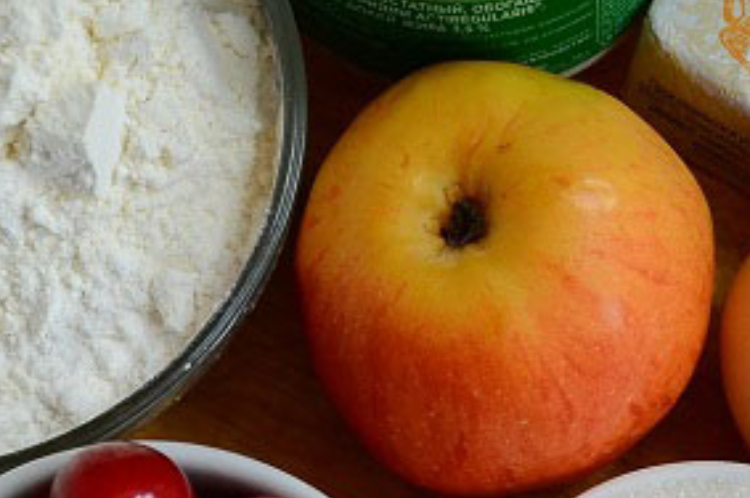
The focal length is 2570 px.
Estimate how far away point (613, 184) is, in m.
0.41
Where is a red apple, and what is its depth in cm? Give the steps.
Location: (504, 279)
Edges: (499, 491), (504, 67)
Size in the image = √((504 − 499)² + (491 − 67)²) = 424 px
Physical size ≈ 6.7 cm
Depth = focal length × physical size ÷ size in the image = 2570 × 6.7 ÷ 424 = 40.6 cm
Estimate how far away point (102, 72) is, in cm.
40.6
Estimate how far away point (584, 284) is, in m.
0.40
